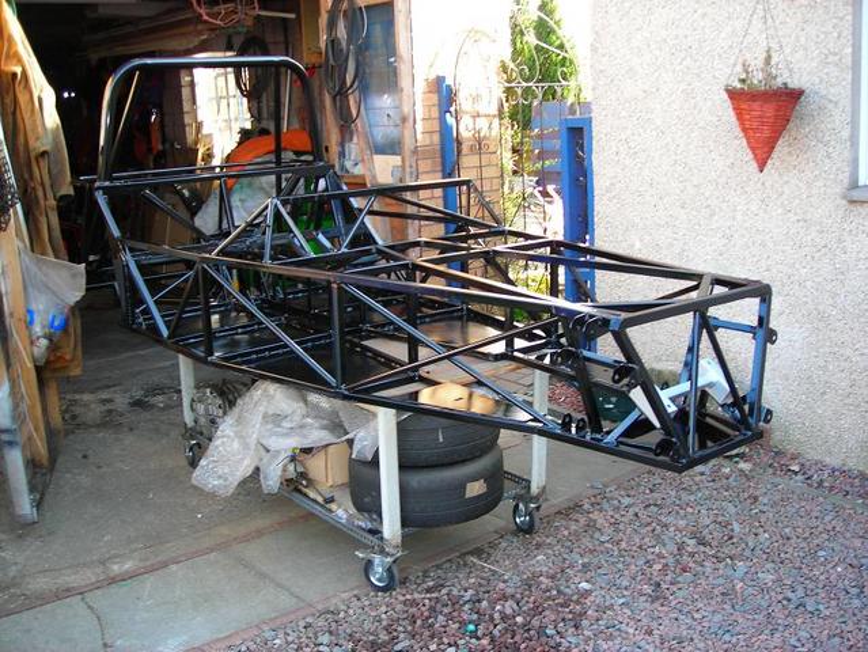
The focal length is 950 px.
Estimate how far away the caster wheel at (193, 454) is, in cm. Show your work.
Edge pixels: (194, 440), (194, 468)
Actual size ≈ 12.7 cm
Apparent size = 468 − 440 = 28 px
Depth = focal length × actual size / apparent size = 950 × 12.7 / 28 = 430.9 cm
